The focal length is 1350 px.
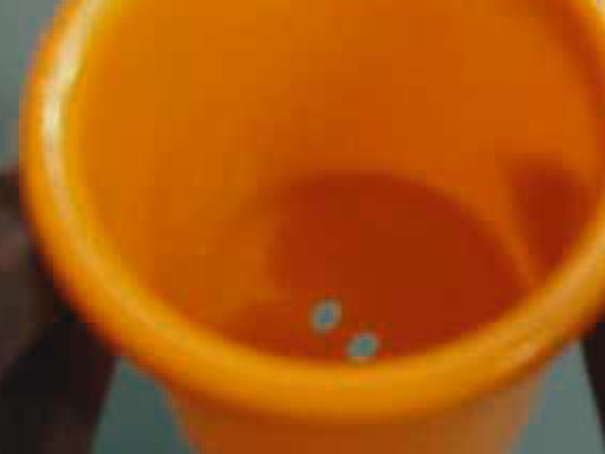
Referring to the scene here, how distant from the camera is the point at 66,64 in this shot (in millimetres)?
120

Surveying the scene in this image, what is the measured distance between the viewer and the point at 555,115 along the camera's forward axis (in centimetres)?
13.5

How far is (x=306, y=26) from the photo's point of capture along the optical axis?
144 millimetres

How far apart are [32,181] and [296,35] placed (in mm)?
41

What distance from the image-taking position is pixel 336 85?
0.500 feet

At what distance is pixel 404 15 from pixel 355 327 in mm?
41

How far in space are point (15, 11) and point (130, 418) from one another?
0.250ft

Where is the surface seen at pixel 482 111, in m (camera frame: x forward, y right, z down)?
(0.147, 0.020, -0.013)

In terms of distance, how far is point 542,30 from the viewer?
5.14 inches

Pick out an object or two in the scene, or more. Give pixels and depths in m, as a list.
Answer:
- cup (342,172): 0.160 m

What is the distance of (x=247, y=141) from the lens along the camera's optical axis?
155mm

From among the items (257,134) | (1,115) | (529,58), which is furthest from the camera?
(1,115)

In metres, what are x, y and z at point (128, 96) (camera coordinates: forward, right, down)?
(0.132, -0.017, -0.013)

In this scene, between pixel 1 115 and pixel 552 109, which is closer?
pixel 552 109

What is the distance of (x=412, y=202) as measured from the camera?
0.16 m

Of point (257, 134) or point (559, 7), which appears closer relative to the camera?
point (559, 7)

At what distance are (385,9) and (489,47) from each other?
0.01m

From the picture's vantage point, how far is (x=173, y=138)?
0.14m
